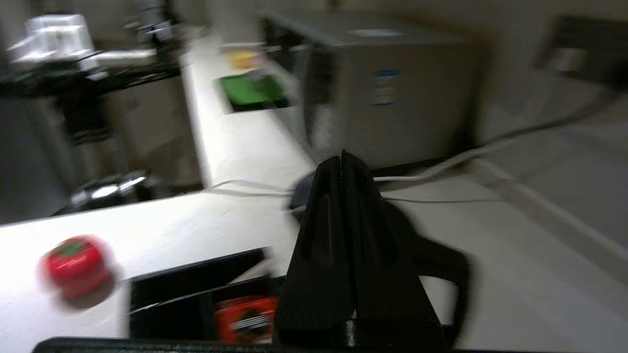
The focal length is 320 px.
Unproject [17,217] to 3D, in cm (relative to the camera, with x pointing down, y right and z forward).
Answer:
(18.4, -146.0, 154.6)

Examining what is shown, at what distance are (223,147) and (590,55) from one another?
0.72 m

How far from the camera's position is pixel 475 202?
0.64 m

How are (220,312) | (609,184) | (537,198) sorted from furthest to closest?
(537,198), (609,184), (220,312)

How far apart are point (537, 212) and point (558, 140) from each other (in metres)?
0.14

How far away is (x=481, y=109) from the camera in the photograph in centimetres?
67.6

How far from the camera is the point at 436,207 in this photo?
0.62 meters

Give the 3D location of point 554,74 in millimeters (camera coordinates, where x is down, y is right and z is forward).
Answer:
(-181, 407, 532)

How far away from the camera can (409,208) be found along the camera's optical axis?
0.61m

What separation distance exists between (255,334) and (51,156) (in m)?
1.63

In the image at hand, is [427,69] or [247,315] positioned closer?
[247,315]

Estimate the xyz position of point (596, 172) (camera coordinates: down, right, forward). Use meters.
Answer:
(-0.013, 0.456, 0.506)

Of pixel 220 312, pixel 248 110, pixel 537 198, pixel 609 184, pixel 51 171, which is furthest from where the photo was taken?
pixel 51 171

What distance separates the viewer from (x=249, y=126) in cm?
86.9

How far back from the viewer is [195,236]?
0.53 meters

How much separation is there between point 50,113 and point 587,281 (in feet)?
6.10

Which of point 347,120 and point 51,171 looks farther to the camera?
point 51,171

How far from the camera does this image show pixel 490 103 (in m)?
0.65

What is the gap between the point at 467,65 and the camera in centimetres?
63.1

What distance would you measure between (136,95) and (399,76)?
53.51 inches

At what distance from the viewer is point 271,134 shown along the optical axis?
0.84m

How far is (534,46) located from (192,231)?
0.68 meters

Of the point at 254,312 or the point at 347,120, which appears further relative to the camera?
the point at 347,120
